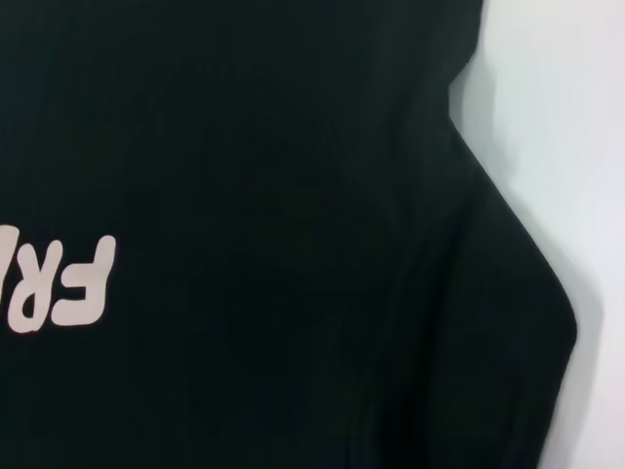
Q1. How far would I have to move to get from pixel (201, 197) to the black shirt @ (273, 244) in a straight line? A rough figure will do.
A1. 5 cm

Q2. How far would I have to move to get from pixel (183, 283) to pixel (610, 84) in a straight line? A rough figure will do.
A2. 20 cm

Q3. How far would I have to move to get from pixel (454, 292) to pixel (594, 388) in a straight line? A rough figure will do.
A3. 6 cm

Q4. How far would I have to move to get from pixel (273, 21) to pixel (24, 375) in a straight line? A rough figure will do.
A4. 22 cm

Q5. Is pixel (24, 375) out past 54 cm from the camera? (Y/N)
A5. N

